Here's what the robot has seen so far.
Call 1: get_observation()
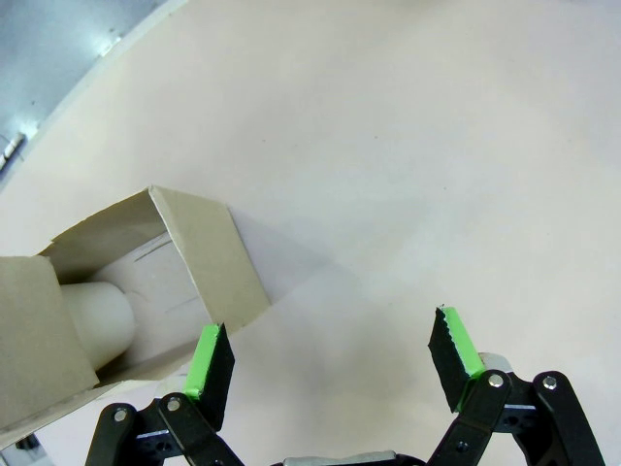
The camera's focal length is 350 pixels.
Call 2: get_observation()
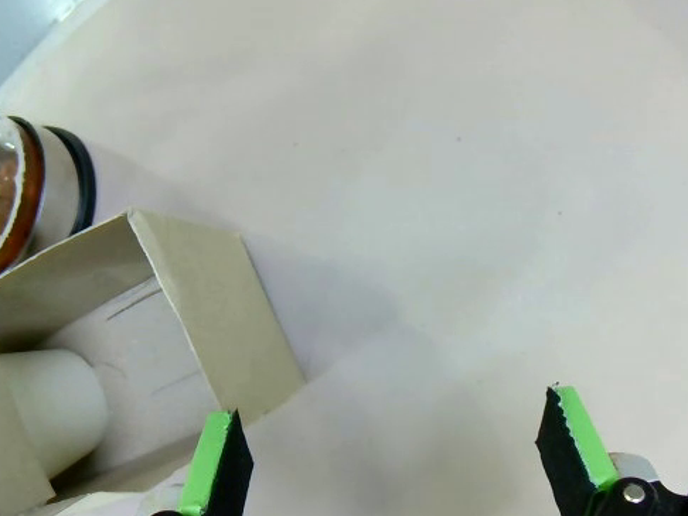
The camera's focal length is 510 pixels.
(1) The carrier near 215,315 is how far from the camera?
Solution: 18.4 cm
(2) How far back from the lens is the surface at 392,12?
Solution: 25.4 cm
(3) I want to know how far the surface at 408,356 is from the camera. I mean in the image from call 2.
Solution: 23.5 cm
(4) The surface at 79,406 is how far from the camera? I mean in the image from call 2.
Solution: 23.9 cm
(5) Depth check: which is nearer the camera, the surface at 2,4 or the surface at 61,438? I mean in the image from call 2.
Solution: The surface at 61,438
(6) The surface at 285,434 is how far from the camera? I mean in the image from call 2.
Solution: 24.2 cm
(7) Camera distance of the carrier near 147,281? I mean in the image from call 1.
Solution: 25.8 cm
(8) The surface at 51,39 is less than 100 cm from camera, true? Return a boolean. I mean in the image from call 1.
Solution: False
